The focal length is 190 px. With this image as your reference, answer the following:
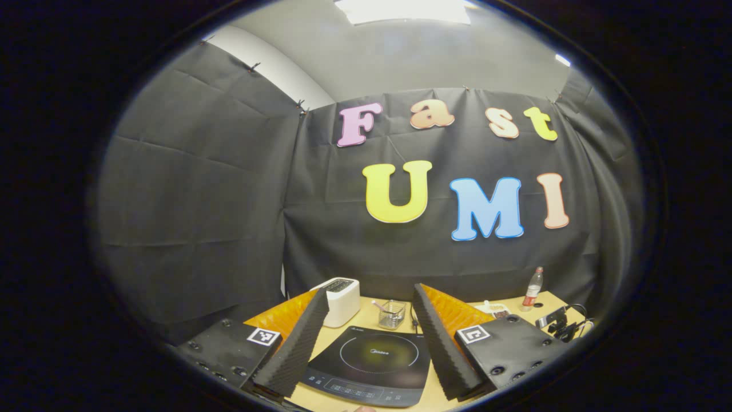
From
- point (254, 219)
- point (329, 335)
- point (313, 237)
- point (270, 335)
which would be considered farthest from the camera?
point (313, 237)

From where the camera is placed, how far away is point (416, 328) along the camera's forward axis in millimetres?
529

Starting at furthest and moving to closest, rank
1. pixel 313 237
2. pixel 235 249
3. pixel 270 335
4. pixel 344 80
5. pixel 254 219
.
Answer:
pixel 344 80, pixel 313 237, pixel 254 219, pixel 235 249, pixel 270 335

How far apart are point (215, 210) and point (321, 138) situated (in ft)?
2.912

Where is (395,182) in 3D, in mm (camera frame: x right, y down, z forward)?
(154, -158, 947)

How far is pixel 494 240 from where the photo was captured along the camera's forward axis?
0.718 m

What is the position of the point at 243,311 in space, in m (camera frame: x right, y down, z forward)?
(-0.657, 0.623, 0.669)

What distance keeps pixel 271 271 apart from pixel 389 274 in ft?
2.244

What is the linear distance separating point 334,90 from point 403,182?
252.3 centimetres

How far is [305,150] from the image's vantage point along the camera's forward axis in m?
1.219

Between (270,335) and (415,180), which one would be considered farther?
(415,180)

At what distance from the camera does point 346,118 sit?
1167 mm

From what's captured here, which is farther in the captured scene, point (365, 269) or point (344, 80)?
point (344, 80)

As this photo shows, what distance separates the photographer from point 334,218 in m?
1.021

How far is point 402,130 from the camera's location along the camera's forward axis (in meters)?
0.995

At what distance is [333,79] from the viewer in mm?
2056

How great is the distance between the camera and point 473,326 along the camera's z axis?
6.7cm

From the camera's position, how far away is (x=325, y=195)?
1.071 m

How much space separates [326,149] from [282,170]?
342mm

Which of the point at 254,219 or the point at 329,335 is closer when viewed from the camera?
the point at 329,335

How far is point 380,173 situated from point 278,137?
30.85 inches

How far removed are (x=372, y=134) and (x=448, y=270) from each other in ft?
3.239

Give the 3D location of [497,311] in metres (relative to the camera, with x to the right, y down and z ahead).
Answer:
(0.582, 0.510, 0.527)
